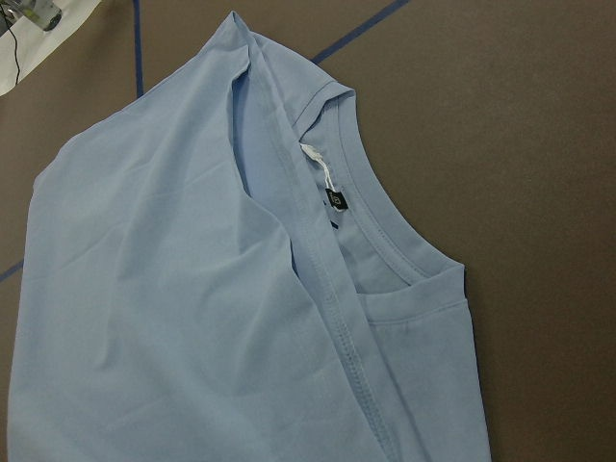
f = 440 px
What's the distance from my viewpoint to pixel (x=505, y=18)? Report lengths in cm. 28.9 cm
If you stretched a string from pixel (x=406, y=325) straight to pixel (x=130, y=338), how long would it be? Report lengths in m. 0.220 m
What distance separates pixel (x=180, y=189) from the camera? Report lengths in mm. 390 mm
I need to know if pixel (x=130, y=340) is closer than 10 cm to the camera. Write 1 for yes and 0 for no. 0
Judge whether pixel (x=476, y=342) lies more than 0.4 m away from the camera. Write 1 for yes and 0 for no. 0
